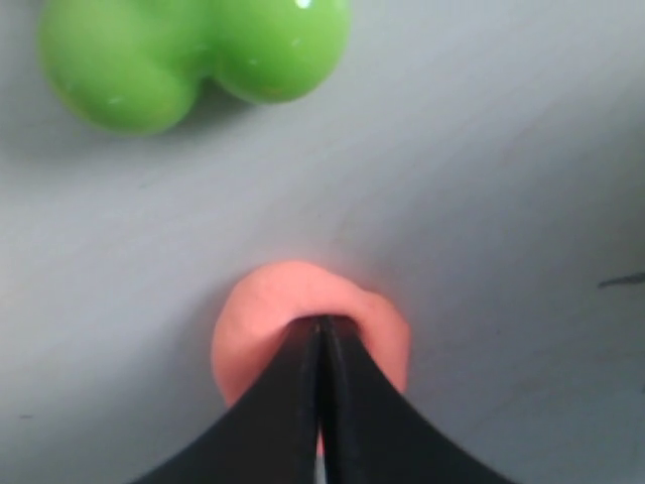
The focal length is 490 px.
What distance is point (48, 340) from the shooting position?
12.0 cm

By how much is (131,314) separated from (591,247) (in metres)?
0.105

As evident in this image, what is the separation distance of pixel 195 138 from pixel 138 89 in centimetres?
2.4

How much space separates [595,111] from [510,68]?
1.9cm

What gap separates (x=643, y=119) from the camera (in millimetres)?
100

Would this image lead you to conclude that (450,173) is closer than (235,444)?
No

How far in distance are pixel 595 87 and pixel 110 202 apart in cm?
10.2

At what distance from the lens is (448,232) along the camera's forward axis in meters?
0.108

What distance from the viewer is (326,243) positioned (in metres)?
0.110

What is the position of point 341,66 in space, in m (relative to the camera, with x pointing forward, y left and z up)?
(0.098, -0.004, 0.030)

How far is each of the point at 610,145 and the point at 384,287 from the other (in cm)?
5.5

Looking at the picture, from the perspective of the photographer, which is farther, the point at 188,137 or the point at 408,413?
the point at 188,137

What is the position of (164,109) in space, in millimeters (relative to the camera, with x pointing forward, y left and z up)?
(83, 26, 18)

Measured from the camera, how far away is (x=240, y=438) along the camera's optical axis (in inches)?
2.67

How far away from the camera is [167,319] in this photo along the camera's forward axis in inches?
4.62

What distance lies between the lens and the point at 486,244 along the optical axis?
4.29 inches

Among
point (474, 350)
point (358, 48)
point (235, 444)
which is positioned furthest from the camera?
point (474, 350)

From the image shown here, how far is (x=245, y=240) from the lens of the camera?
110mm

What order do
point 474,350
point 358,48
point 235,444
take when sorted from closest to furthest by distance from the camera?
point 235,444
point 358,48
point 474,350

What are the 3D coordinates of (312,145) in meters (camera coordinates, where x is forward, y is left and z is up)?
(0.103, 0.002, 0.015)

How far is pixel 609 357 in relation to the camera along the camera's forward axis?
11.7 centimetres

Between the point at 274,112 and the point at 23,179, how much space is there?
0.056 metres

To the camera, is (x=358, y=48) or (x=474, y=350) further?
(x=474, y=350)
